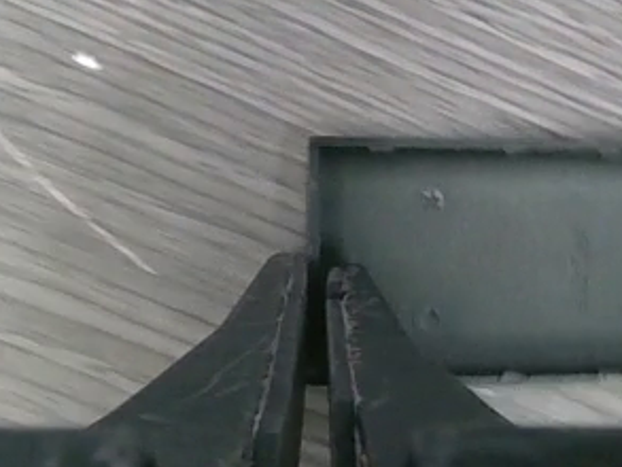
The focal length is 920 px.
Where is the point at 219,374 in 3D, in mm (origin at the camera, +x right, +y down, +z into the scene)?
(-9, 14, 96)

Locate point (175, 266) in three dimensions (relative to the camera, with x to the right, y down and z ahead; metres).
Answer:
(-0.022, 0.005, 0.154)

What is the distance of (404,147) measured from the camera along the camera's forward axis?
0.156m

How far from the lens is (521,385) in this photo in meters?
0.155

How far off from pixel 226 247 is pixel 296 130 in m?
0.023

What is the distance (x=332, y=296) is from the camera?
0.127 m

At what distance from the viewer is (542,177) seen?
157 millimetres

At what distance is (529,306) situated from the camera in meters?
0.155

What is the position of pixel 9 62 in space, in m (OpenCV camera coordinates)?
(-0.051, -0.029, 0.154)

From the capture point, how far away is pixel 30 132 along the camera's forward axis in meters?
0.154

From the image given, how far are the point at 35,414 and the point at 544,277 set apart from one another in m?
0.087

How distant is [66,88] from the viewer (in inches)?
6.07

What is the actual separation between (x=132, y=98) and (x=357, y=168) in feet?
0.130

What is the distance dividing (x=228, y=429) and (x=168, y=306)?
2.90 inches

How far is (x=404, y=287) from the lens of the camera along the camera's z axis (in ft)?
0.508

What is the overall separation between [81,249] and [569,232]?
0.270 feet

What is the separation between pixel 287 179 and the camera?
15.5cm

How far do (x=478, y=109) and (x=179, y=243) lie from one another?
0.056 meters
